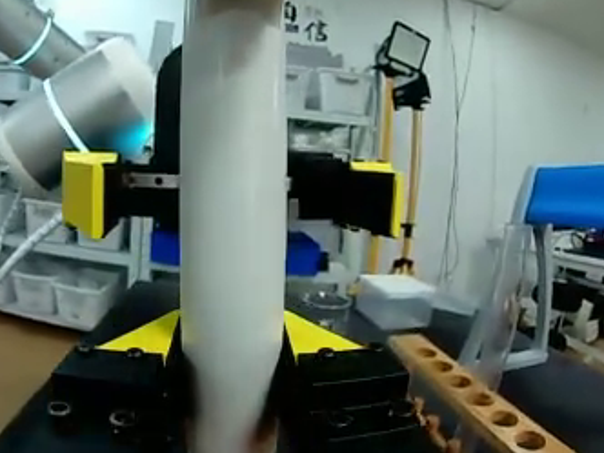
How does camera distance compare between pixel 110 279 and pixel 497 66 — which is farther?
pixel 497 66

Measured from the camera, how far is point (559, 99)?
112.53 inches

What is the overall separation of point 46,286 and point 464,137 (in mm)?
2931

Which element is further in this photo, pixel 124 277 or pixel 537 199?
pixel 124 277

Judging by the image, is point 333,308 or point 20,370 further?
point 20,370

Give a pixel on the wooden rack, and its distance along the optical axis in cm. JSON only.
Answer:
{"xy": [484, 415], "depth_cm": 21.1}

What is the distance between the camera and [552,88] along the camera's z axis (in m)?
2.832

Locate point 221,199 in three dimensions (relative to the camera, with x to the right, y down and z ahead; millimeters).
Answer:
(-17, -6, 80)

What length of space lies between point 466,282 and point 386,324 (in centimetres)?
245.8

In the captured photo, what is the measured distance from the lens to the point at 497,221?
2788 mm

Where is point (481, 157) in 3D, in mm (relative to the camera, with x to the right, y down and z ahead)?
(1400, -481, 2707)

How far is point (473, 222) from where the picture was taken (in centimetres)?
273.7

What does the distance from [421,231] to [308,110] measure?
1.198 metres

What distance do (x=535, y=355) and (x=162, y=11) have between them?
8.830ft

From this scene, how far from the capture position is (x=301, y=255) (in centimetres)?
192.3

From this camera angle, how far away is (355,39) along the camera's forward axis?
2442 millimetres

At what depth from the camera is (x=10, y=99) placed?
1.635m

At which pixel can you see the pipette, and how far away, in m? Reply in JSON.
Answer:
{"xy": [231, 168], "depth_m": 0.080}

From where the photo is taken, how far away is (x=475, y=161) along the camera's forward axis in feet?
8.852
